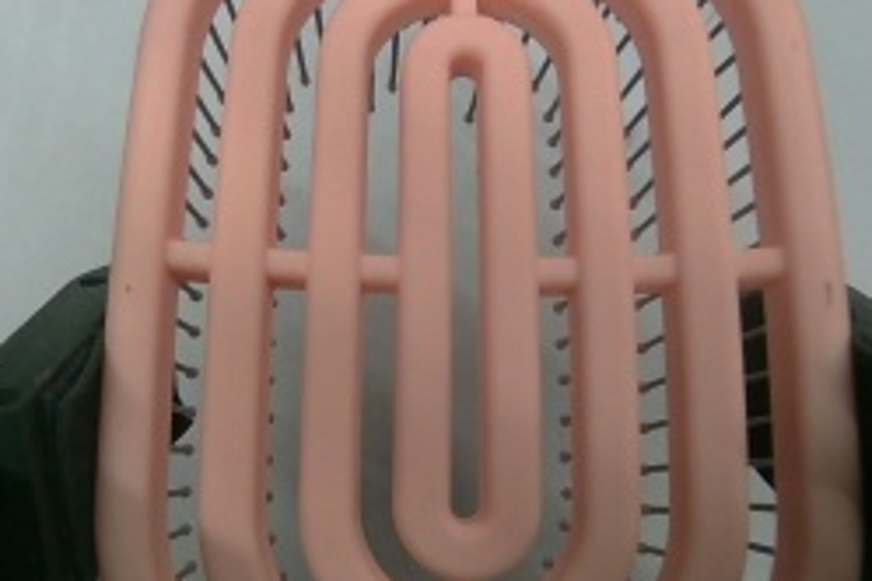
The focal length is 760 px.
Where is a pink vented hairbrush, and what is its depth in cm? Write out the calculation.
Position in the image: (485, 572)
Endpoints: (110, 283), (842, 283)
Span in the image = 842 - 110 = 732 px
Physical span ~ 6.7 cm
Depth = focal length * physical span / span in the image = 760 * 6.7 / 732 = 7.0 cm
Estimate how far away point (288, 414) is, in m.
0.140
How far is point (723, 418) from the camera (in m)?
0.066
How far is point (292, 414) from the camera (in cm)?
14.0
